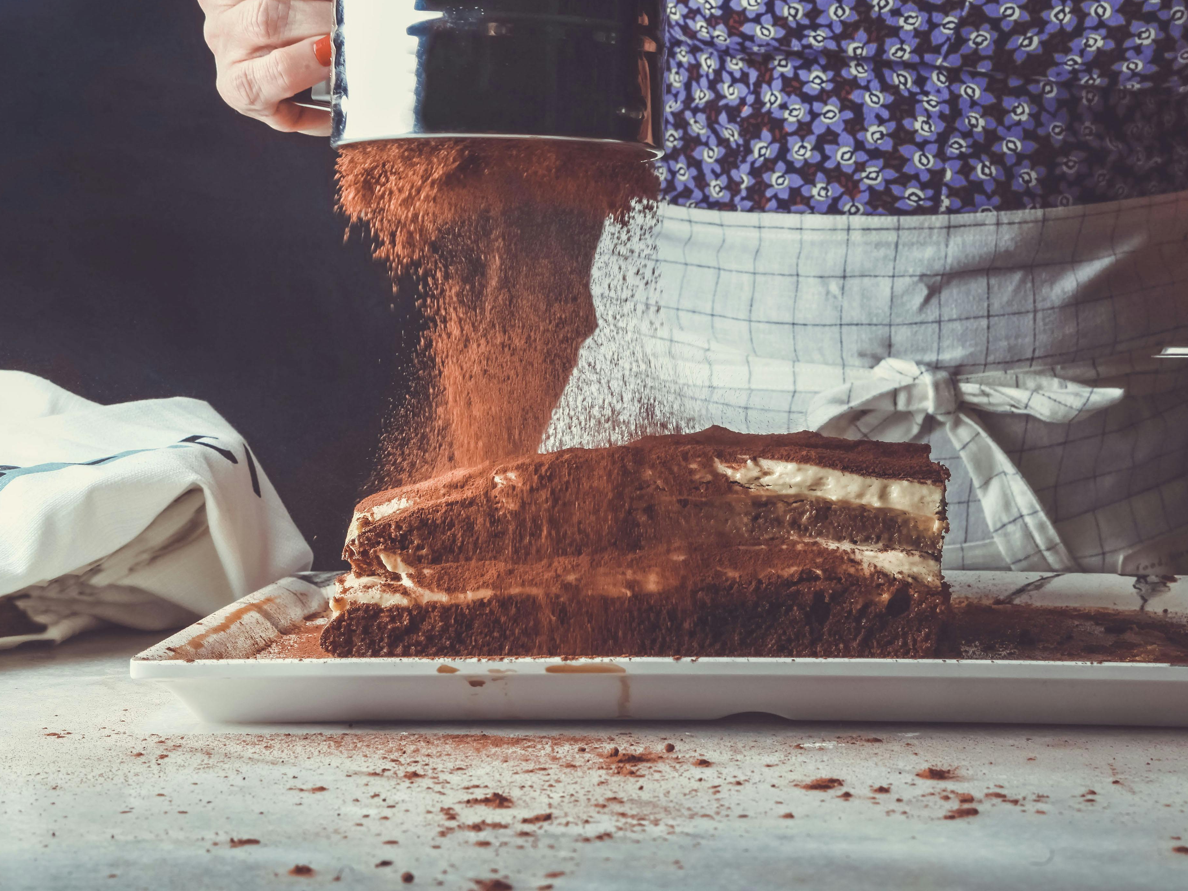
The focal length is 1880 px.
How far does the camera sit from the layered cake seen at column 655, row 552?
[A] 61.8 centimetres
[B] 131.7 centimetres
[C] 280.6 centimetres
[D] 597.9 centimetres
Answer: A
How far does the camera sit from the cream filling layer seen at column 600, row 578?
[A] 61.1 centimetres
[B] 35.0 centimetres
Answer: A
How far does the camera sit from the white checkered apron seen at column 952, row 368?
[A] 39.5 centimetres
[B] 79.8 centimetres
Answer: B
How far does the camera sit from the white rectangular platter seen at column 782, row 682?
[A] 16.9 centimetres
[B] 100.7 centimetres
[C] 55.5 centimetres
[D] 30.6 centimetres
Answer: C
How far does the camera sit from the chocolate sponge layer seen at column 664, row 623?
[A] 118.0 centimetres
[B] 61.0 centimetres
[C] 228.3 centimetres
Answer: B
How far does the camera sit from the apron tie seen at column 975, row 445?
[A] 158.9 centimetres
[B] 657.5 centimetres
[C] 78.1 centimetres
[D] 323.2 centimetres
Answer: C
